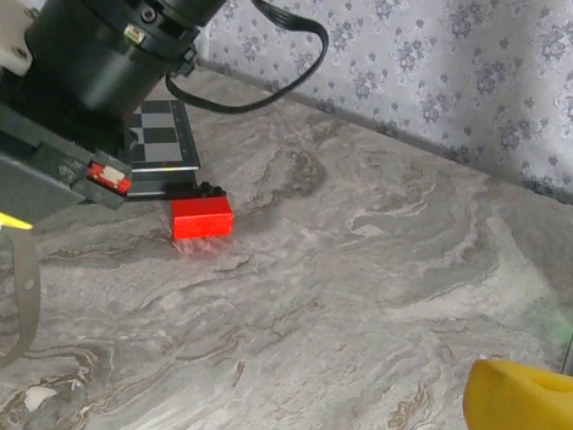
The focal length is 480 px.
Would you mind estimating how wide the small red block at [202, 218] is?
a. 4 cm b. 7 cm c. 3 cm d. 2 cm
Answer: a.
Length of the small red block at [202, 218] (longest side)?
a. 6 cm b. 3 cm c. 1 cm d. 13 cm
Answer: a.
